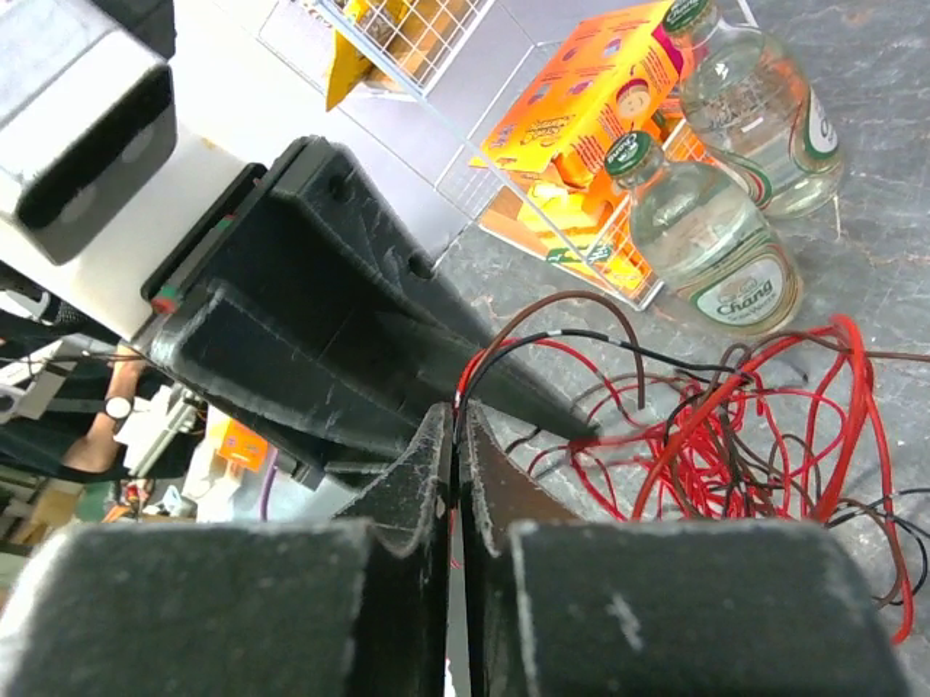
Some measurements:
Hit the orange carton near (608, 79) from its right side, as seen in the image: would it move toward the picture's middle?
Answer:
Yes
Suppose the bottle near (750, 105) is slid to the left in the camera's view while the gripper stays still. Relative to the gripper, is the bottle near (750, 105) moving away from it or toward it?
Answer:
Toward it
Which side of the image centre has room free of the orange carton near (608, 79), left or right?
Answer:
Left
